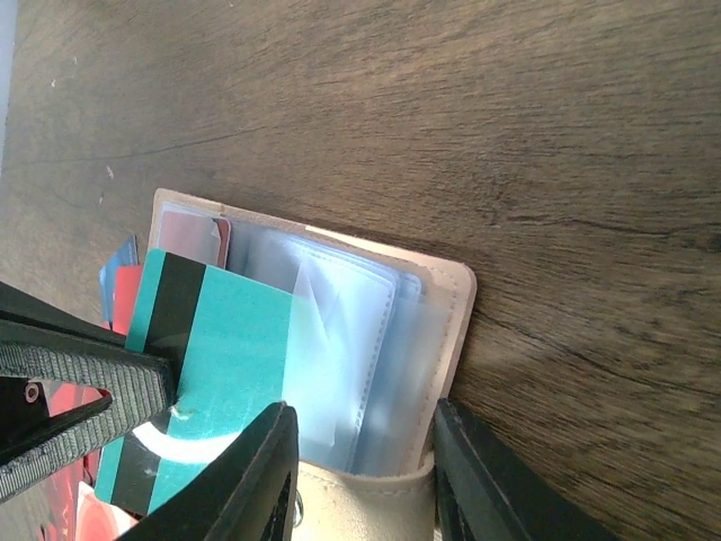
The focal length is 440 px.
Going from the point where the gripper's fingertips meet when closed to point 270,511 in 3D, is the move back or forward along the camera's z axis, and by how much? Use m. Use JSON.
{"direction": "back", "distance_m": 0.018}

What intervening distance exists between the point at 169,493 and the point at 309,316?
7.3 centimetres

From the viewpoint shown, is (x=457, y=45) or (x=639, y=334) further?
(x=457, y=45)

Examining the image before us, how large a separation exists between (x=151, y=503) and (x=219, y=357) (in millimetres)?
52

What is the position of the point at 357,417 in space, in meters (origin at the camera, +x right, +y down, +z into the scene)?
(0.000, 0.034, 0.103)

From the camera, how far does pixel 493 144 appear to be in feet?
0.313

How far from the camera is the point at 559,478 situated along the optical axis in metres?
0.082

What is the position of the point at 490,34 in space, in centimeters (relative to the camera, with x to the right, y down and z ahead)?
(3.0, -5.3, 9.7)

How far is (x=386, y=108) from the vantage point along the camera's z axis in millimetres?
117

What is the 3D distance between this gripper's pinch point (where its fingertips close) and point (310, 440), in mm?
23

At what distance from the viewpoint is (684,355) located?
0.071 meters

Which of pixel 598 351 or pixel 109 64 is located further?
pixel 109 64

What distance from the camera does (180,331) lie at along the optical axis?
128 millimetres

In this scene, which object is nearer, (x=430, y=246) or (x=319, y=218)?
(x=430, y=246)

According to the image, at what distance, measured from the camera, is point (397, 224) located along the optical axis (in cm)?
11.2

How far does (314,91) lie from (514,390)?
10.4 cm

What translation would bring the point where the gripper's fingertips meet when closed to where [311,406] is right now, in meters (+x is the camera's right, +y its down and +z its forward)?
(-0.014, 0.000, 0.018)

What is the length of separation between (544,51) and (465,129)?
22 mm

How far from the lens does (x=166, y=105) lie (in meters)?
0.213

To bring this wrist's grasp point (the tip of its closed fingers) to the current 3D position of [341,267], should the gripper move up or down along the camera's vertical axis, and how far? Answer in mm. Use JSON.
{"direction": "up", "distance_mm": 35}

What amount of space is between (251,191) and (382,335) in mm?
84

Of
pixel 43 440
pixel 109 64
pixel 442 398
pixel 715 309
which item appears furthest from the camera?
pixel 109 64

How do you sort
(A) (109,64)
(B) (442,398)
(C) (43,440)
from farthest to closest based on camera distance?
1. (A) (109,64)
2. (C) (43,440)
3. (B) (442,398)

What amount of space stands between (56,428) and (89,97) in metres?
0.260

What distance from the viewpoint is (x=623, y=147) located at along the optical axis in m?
0.078

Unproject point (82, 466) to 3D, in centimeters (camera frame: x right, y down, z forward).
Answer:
(-14.8, 10.5, 23.4)

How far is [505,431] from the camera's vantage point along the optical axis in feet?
0.295
